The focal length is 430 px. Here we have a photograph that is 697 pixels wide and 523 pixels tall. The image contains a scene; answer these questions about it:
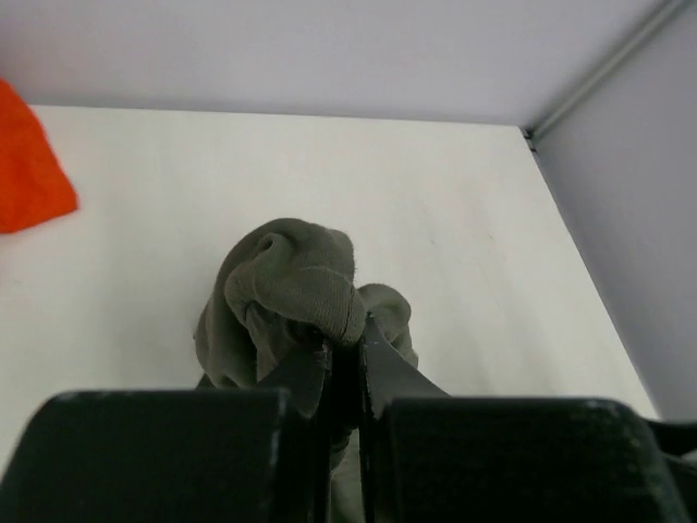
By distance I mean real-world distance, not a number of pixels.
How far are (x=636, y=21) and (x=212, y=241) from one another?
2.331 feet

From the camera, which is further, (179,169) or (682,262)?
(682,262)

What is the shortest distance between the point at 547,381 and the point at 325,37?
54.1cm

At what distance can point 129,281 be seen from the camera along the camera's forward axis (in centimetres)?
44.3

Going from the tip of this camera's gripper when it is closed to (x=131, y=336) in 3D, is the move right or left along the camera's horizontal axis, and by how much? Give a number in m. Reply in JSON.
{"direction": "left", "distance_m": 0.209}

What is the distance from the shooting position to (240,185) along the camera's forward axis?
21.25 inches

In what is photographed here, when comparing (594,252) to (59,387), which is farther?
(594,252)

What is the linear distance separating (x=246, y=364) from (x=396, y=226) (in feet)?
1.569

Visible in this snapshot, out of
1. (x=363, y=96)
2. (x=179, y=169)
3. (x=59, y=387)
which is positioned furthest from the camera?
(x=363, y=96)

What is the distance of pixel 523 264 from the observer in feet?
2.200

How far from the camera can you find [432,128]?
0.730 metres

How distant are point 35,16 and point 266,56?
22.7 centimetres

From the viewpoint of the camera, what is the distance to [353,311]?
115 millimetres

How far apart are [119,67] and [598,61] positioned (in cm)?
73.3

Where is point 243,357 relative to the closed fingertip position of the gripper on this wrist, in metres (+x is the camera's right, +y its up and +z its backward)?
(-0.035, -0.016, -0.004)

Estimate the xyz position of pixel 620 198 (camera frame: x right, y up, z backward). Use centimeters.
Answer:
(47.6, 11.0, -72.8)

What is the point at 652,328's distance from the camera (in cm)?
69.8

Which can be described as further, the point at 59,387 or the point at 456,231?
the point at 456,231

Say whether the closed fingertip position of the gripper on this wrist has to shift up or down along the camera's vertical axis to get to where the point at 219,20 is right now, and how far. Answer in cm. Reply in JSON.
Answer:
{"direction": "up", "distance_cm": 27.8}

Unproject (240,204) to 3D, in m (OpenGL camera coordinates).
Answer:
(-0.129, 0.072, -0.528)

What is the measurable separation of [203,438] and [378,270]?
0.536m

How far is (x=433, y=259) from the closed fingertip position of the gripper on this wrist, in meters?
0.479

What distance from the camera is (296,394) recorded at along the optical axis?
3.01 inches

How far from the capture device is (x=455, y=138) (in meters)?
0.741

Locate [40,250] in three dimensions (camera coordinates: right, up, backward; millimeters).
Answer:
(-300, 13, -424)

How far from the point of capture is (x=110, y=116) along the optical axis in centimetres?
51.3

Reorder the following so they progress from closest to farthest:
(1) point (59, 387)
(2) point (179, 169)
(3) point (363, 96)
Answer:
(1) point (59, 387) < (2) point (179, 169) < (3) point (363, 96)
